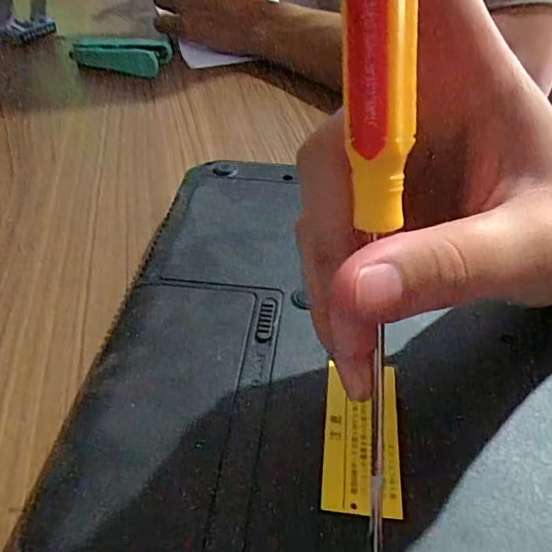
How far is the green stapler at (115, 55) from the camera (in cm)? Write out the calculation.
Edges: (69, 55), (171, 58)
Real size ≈ 9.7 cm
Size in the image = √((171 - 69)² + (58 - 55)²) = 102 px
Focal length ≈ 550 px
Distance = focal length · real size / size in the image = 550 · 9.7 / 102 = 52.3 cm
